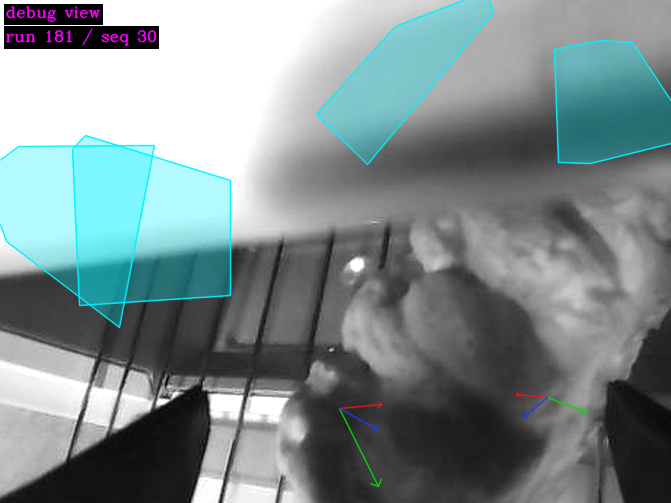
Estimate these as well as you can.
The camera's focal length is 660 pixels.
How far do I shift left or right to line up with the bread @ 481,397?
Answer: 1.2 centimetres right.
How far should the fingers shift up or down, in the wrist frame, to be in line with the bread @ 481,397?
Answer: 0.8 centimetres up.
